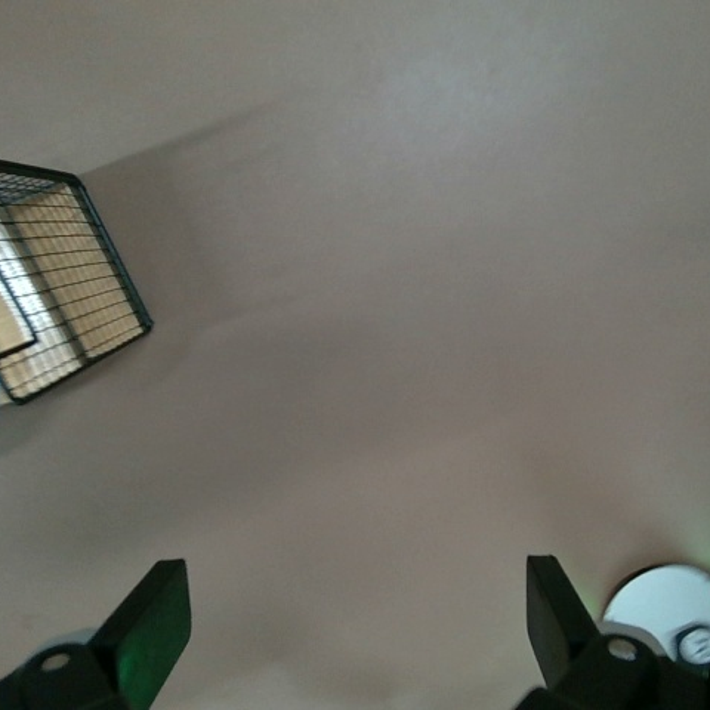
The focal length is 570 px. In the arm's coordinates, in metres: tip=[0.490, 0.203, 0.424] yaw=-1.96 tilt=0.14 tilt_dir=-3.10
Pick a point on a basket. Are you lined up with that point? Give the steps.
Basket: at (59, 289)
Where the gripper would land: (355, 315)
Error right in the picture ≈ -0.231 m
Error up in the picture ≈ 0.046 m
Picture right, in the arm's axes = (cos(yaw), sin(yaw)) = (cos(-1.96), sin(-1.96)) = (-0.379, -0.925)
Picture up, in the arm's axes = (-sin(yaw), cos(yaw)) = (0.925, -0.379)
Move = error right · picture right + error up · picture up = -0.231 · (-0.379, -0.925) + 0.046 · (0.925, -0.379) = (0.130, 0.196) m
New position = tip + move = (0.490, 0.203) + (0.130, 0.196) = (0.620, 0.399) m
Length of the move = √(0.130² + 0.196²) = 0.235 m
Lined up (within 0.02 m)? 0.235 ≥ 0.02, so no
